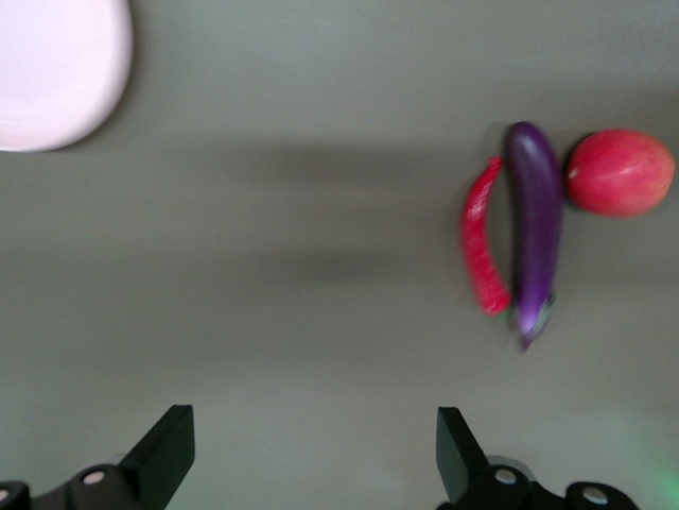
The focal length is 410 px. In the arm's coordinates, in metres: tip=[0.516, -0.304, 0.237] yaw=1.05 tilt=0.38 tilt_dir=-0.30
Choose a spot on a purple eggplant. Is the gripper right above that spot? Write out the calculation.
Purple eggplant: at (532, 158)
Going straight down, the gripper lands at: (308, 210)
Error right in the picture ≈ 0.193 m
Error up in the picture ≈ 0.048 m
Picture right, in the arm's axes = (cos(yaw), sin(yaw)) = (cos(1.05), sin(1.05)) = (0.498, 0.867)
Picture up, in the arm's axes = (-sin(yaw), cos(yaw)) = (-0.867, 0.498)
Move = error right × picture right + error up × picture up = 0.193 × (0.498, 0.867) + 0.048 × (-0.867, 0.498) = (0.054, 0.191) m
New position = tip + move = (0.516, -0.304) + (0.054, 0.191) = (0.570, -0.113) m
Distance to move = √(0.054² + 0.191²) = 0.198 m
Lined up (within 0.02 m)? 0.198 ≥ 0.02, so no
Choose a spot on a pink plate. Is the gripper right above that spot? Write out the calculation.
Pink plate: at (65, 48)
Going straight down, the gripper lands at: (308, 210)
Error right in the picture ≈ -0.173 m
Error up in the picture ≈ 0.137 m
Picture right, in the arm's axes = (cos(yaw), sin(yaw)) = (cos(1.05), sin(1.05)) = (0.498, 0.867)
Picture up, in the arm's axes = (-sin(yaw), cos(yaw)) = (-0.867, 0.498)
Move = error right × picture right + error up × picture up = -0.173 × (0.498, 0.867) + 0.137 × (-0.867, 0.498) = (-0.205, -0.082) m
New position = tip + move = (0.516, -0.304) + (-0.205, -0.082) = (0.311, -0.386) m
Distance to move = √((-0.205)² + (-0.082)²) = 0.221 m
Lined up (within 0.02 m)? 0.221 ≥ 0.02, so no
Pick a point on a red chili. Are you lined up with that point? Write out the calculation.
Red chili: at (493, 296)
Going straight down, the gripper lands at: (308, 210)
Error right in the picture ≈ 0.177 m
Error up in the picture ≈ -0.085 m
Picture right, in the arm's axes = (cos(yaw), sin(yaw)) = (cos(1.05), sin(1.05)) = (0.498, 0.867)
Picture up, in the arm's axes = (-sin(yaw), cos(yaw)) = (-0.867, 0.498)
Move = error right × picture right + error up × picture up = 0.177 × (0.498, 0.867) + (-0.085) × (-0.867, 0.498) = (0.162, 0.111) m
New position = tip + move = (0.516, -0.304) + (0.162, 0.111) = (0.678, -0.193) m
Distance to move = √(0.162² + 0.111²) = 0.196 m
Lined up (within 0.02 m)? 0.196 ≥ 0.02, so no
